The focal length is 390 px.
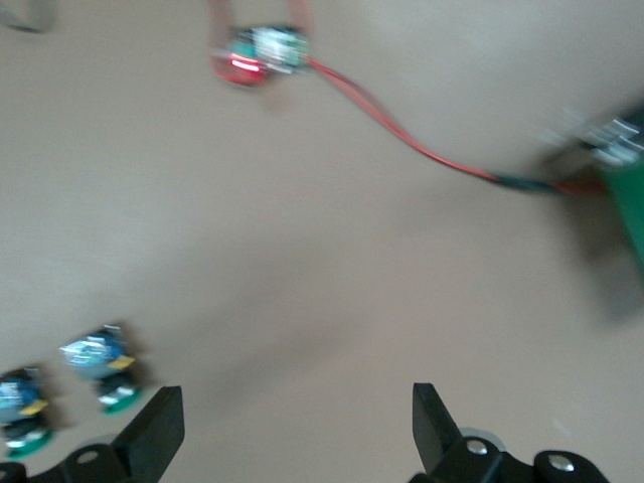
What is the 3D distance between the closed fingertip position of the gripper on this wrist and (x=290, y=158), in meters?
0.223

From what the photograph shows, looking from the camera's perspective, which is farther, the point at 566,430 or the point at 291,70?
the point at 566,430

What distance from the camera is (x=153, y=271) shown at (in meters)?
0.362

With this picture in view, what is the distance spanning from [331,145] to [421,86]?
0.089 meters

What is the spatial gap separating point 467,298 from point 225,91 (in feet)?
0.936

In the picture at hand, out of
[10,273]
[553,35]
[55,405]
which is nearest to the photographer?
[553,35]

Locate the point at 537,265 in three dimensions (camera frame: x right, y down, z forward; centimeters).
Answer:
(19.7, 1.8, 36.0)

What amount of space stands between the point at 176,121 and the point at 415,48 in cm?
20.8

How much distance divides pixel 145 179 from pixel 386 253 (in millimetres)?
225

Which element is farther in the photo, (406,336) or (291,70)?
(406,336)

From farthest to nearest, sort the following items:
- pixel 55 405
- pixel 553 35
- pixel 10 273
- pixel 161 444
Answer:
1. pixel 55 405
2. pixel 10 273
3. pixel 553 35
4. pixel 161 444

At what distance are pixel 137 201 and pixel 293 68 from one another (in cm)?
17.9

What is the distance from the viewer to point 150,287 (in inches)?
14.39

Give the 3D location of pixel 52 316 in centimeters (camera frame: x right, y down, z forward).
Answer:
(-26.3, 6.8, 37.3)

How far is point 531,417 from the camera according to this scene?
0.397 meters

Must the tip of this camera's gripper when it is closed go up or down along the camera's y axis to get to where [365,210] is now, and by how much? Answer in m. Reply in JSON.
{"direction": "up", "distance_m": 0.094}

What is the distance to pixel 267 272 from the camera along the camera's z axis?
1.187ft

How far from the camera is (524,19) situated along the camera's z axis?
31.4 centimetres

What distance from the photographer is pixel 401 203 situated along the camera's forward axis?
13.69 inches

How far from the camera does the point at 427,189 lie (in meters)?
0.345

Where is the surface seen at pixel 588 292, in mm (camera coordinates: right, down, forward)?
(249, 44, 366)

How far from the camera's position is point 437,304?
369 mm

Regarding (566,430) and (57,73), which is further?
(566,430)

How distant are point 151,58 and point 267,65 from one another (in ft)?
0.320

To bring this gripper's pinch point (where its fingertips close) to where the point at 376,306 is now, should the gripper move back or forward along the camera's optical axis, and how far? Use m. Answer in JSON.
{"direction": "forward", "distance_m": 0.205}

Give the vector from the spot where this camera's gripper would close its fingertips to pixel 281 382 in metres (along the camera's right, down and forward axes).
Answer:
(-0.034, 0.074, 0.223)

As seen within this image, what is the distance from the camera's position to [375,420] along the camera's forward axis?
0.397 meters
